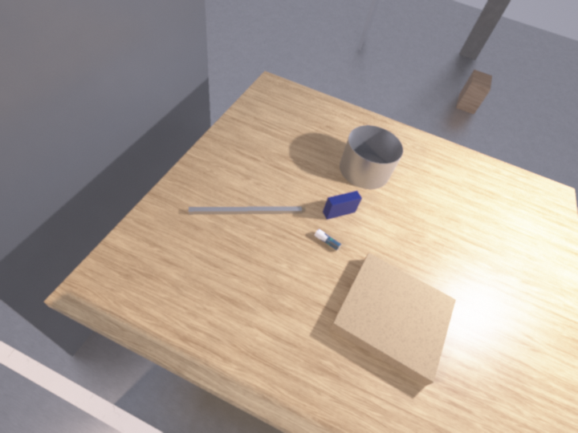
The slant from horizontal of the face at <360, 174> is 89 degrees.
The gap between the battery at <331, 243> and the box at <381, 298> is 0.07 metres.
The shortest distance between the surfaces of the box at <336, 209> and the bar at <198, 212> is 0.06 metres.
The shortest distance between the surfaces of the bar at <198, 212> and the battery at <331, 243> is 0.07 metres.
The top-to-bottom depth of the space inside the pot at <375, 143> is 0.10 metres.
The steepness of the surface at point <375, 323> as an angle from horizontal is 0 degrees.
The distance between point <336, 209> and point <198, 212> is 0.36 metres.
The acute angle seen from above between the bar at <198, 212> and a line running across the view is 7 degrees.
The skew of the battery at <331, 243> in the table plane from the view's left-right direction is 36 degrees.
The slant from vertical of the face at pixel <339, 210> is 0 degrees.
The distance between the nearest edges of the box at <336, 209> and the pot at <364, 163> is 0.08 metres.
